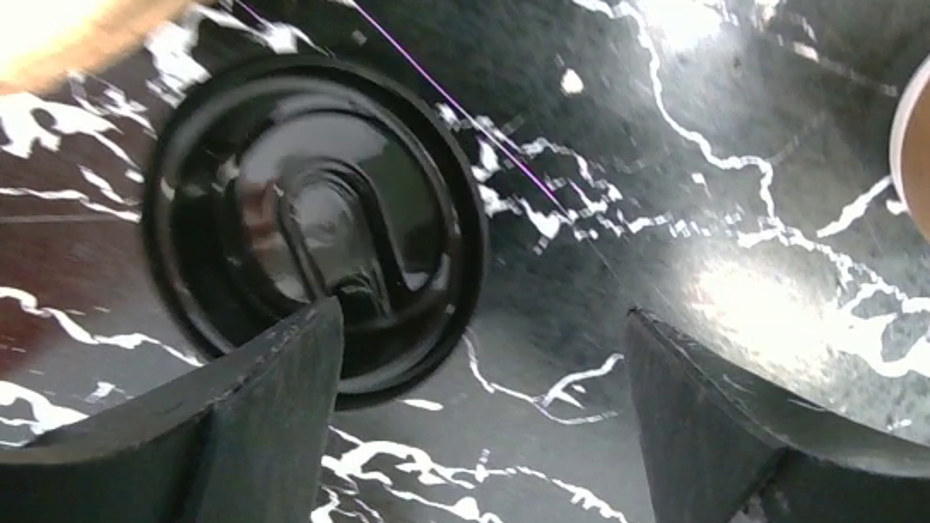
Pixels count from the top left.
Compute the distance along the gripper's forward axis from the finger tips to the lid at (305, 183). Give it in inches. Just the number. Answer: 1.8
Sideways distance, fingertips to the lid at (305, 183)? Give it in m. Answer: left: 0.050
